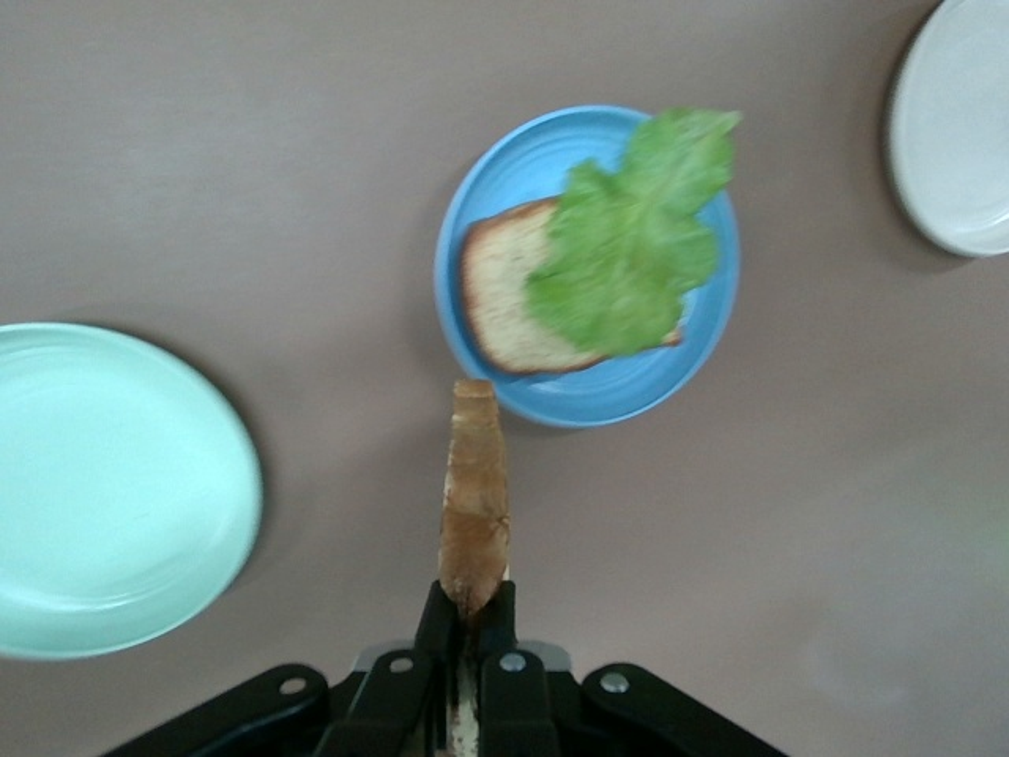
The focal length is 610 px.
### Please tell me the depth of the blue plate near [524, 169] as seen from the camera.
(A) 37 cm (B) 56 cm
(A)

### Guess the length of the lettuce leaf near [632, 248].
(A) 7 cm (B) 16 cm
(B)

